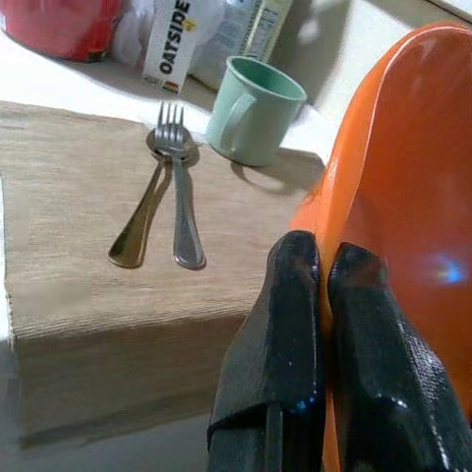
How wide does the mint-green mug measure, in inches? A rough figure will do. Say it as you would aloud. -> Three inches
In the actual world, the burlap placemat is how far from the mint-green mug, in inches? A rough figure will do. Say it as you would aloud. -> Eight inches
